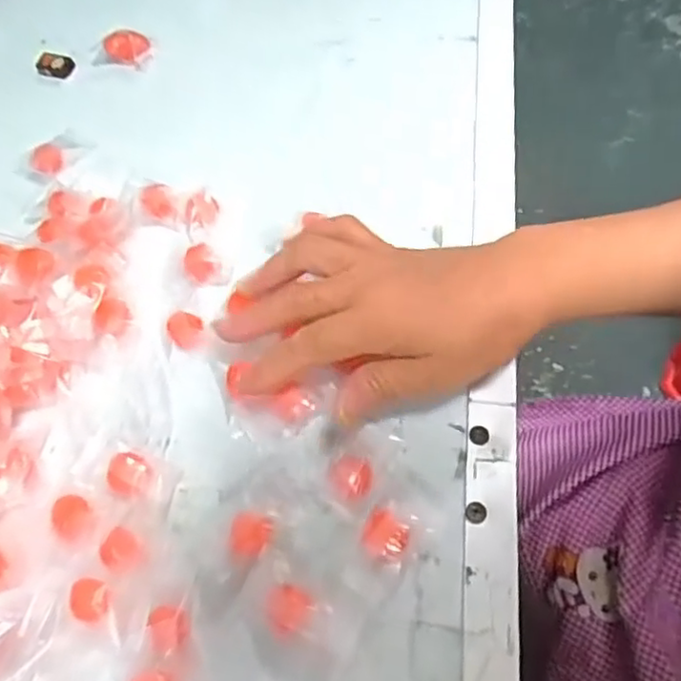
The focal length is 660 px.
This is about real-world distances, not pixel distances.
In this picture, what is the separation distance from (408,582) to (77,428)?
197 millimetres

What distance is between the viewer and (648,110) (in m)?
1.303

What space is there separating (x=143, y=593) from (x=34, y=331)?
14.7 cm

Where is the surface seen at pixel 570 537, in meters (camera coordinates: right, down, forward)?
(0.129, 0.111, 0.371)

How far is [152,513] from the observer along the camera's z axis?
0.333 metres

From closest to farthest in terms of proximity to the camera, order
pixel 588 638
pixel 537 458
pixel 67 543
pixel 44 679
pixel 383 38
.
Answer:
pixel 44 679 → pixel 67 543 → pixel 588 638 → pixel 537 458 → pixel 383 38

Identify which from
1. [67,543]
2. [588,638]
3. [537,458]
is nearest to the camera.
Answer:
[67,543]

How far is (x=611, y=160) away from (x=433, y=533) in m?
1.142

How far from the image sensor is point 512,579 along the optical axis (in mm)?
299

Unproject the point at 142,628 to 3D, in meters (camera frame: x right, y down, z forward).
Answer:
(-0.087, 0.127, 0.291)

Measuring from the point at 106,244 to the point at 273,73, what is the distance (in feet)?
0.608

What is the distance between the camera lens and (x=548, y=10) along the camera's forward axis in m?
1.498

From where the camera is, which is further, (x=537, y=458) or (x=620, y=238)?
(x=537, y=458)

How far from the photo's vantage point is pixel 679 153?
127.2 centimetres

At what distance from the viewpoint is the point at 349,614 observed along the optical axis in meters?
0.296

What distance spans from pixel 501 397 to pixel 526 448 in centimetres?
7.8

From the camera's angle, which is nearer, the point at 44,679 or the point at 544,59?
the point at 44,679

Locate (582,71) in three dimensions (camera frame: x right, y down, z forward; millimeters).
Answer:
(510, -568, 1392)

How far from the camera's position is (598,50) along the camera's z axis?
4.701 feet

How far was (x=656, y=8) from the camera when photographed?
1.477 meters

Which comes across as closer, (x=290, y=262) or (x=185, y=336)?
(x=290, y=262)

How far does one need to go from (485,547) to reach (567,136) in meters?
1.135

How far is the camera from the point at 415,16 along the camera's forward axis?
0.489 meters
